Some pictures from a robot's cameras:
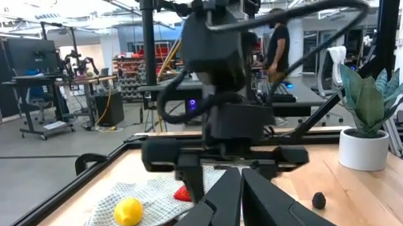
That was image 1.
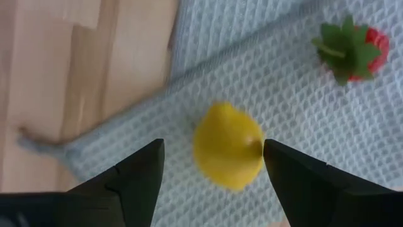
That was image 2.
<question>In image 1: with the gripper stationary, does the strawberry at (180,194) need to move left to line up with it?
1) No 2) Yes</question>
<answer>1</answer>
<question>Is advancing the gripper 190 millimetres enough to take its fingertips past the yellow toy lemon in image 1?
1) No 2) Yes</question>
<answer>1</answer>
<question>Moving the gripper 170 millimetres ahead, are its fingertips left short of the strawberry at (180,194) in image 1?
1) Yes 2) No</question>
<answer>1</answer>
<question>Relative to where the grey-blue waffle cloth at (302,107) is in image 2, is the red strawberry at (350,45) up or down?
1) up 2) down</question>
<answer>1</answer>
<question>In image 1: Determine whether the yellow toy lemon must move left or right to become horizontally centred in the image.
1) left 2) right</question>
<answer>2</answer>
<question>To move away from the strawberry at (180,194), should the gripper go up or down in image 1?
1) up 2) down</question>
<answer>1</answer>
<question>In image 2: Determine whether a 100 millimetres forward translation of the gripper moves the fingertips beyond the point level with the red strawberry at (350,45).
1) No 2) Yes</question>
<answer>2</answer>
